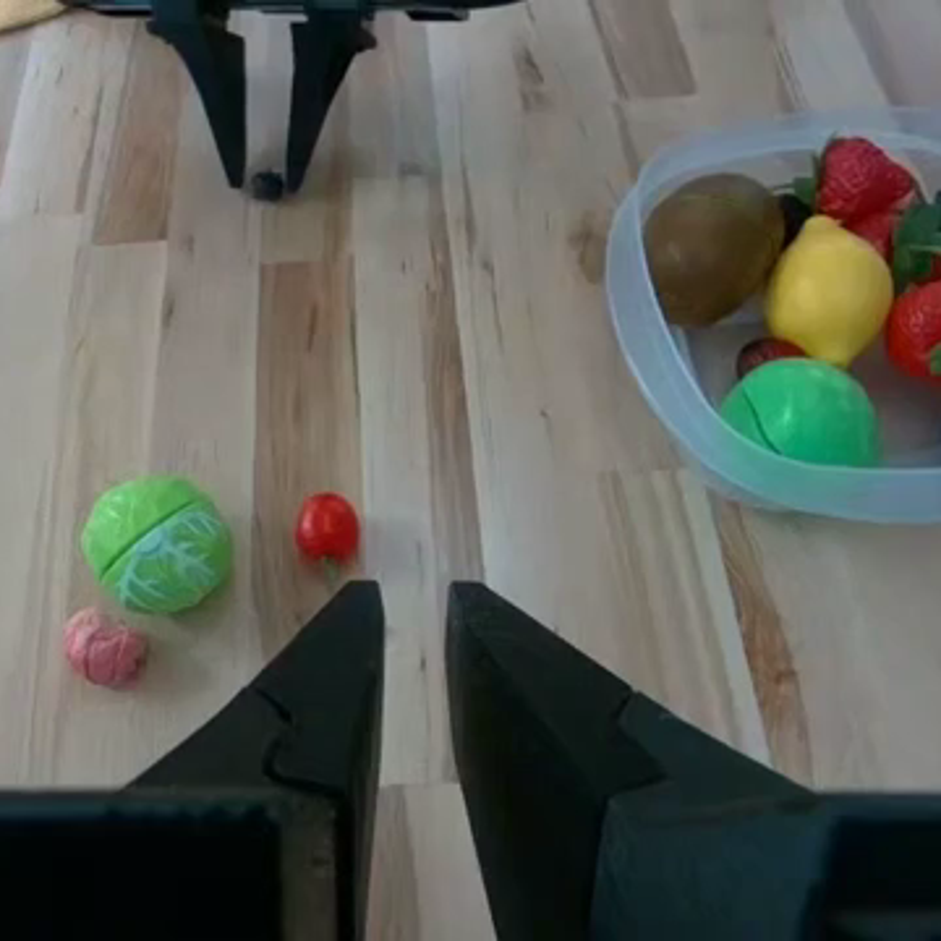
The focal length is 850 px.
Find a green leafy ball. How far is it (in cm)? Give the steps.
Pixel: (155, 534)
Edges: (118, 486), (195, 601)
Apparent span = √((195 - 118)² + (601 - 486)²) = 138 px
Physical span ≈ 4.7 cm
Depth = focal length × physical span / apparent span = 850 × 4.7 / 138 = 28.9 cm
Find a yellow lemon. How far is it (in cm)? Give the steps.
Pixel: (829, 288)
Edges: (780, 265), (883, 320)
Apparent span = √((883 - 780)² + (320 - 265)²) = 117 px
Physical span ≈ 4.1 cm
Depth = focal length × physical span / apparent span = 850 × 4.1 / 117 = 29.8 cm
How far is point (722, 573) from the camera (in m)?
0.299
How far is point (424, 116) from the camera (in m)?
0.415
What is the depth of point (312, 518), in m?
0.302
